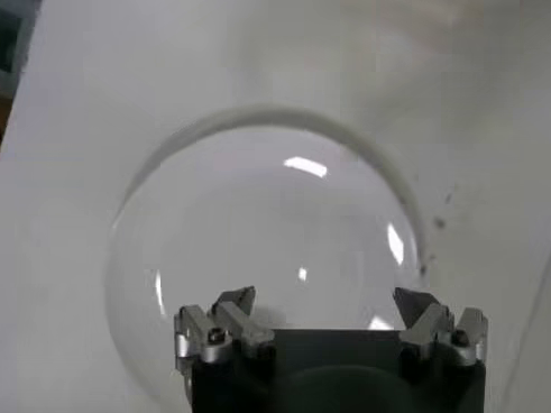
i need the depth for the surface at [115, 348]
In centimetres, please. Roughly 39 cm.
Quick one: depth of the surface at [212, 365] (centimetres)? Roughly 15 cm.
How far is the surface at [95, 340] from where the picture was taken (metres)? Roughly 0.39 m.
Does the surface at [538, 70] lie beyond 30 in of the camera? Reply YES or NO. NO.
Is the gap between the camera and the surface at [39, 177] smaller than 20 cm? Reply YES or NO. NO.
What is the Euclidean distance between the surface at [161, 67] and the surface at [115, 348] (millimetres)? Roughly 288 mm.
